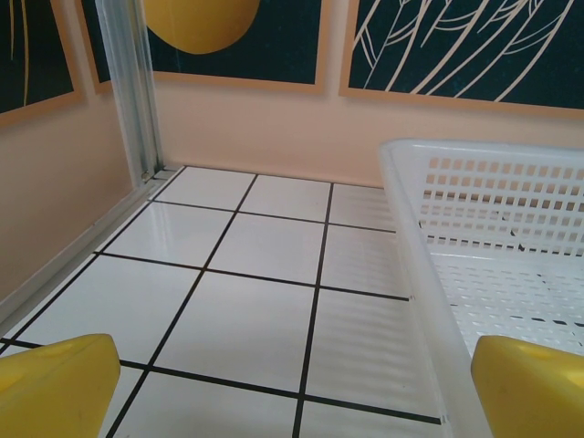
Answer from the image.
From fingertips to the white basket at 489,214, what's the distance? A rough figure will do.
32 centimeters.

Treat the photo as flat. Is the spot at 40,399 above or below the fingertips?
Below.

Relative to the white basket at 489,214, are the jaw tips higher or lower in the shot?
Lower.

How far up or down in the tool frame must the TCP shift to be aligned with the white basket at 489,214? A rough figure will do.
Down by 8 centimeters.

